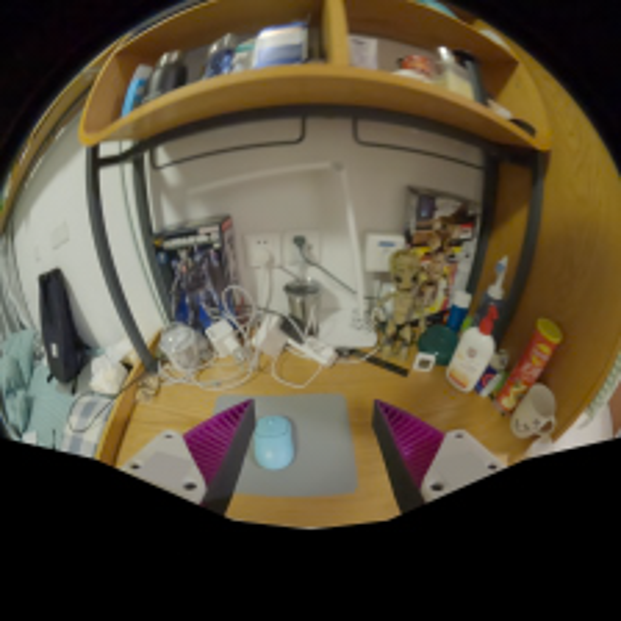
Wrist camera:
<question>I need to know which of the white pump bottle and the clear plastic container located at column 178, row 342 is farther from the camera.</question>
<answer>clear plastic container</answer>
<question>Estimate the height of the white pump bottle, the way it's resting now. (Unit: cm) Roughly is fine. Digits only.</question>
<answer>15</answer>
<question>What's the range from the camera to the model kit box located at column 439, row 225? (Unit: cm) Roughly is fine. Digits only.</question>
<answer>47</answer>
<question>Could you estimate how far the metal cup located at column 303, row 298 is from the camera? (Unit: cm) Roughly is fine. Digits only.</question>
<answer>54</answer>
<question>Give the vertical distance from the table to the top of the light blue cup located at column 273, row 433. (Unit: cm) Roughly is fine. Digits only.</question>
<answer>4</answer>
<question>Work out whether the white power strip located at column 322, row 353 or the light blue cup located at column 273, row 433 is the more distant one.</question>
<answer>white power strip</answer>
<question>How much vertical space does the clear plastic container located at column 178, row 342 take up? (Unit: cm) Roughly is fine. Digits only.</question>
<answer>10</answer>
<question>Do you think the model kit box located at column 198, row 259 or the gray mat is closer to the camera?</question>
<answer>gray mat</answer>
